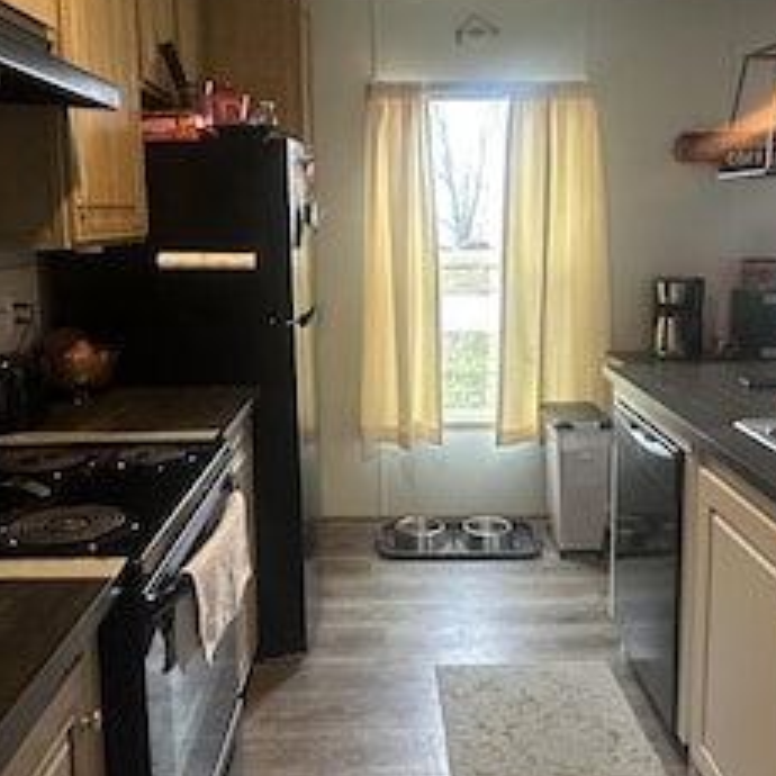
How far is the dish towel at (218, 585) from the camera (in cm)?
185.7
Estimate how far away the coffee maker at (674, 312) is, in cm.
385.4
